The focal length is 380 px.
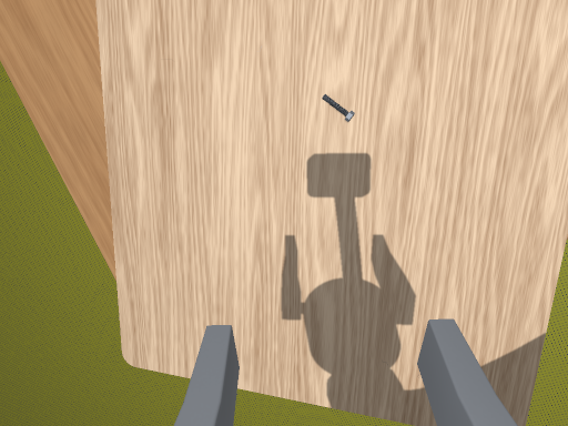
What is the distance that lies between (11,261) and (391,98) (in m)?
1.906

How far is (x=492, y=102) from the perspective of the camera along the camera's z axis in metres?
0.288

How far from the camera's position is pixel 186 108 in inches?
13.74

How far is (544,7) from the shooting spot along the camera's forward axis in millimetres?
267

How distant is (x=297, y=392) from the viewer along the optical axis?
387 mm

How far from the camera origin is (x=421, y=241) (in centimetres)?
32.3

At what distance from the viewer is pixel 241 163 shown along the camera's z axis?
34.8cm

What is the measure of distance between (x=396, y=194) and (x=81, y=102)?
314 mm

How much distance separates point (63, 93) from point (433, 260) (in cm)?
38.5

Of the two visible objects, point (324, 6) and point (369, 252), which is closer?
point (324, 6)

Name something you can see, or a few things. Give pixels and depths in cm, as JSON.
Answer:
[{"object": "bolt", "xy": [338, 108], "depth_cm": 31.0}]

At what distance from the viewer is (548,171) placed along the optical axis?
28.9 cm

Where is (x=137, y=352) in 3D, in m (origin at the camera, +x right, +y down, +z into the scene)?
(-0.165, 0.157, 0.428)

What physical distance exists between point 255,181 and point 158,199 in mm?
104

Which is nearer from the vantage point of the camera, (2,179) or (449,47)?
(449,47)

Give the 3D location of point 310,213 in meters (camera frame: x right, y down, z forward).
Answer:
(0.023, 0.001, 0.342)

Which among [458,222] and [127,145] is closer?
[458,222]

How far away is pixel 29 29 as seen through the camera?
372 millimetres
